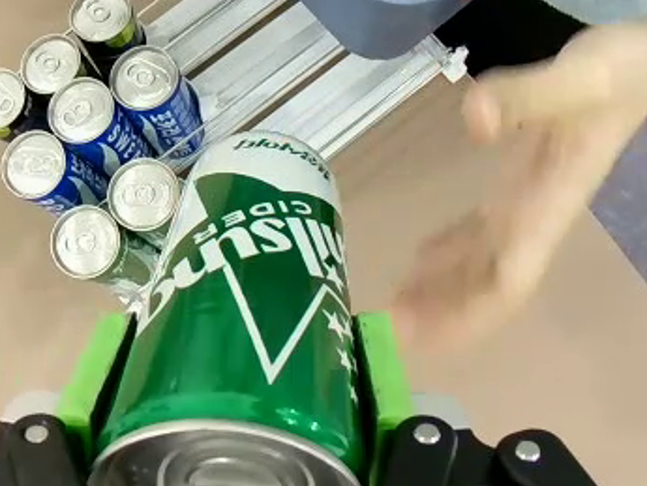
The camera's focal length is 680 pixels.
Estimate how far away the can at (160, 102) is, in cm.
50.0
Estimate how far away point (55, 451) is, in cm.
9.6
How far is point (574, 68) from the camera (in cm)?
25.2
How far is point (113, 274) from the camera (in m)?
0.482
